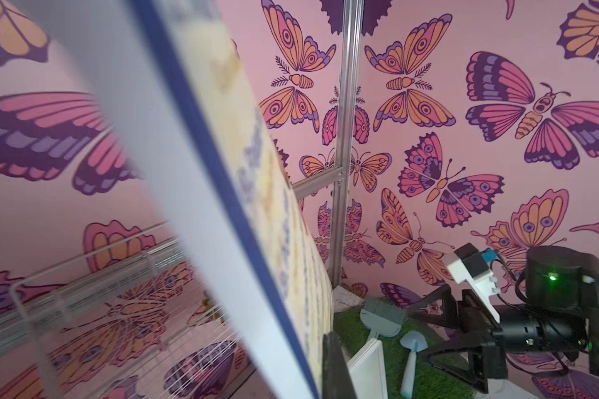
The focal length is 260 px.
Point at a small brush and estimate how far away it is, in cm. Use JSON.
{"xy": [383, 317], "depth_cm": 77.7}
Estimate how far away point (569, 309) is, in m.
0.32
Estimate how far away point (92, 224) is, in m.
0.35
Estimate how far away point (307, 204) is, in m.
0.73
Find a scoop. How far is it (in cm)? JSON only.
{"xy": [414, 341], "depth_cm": 70.0}
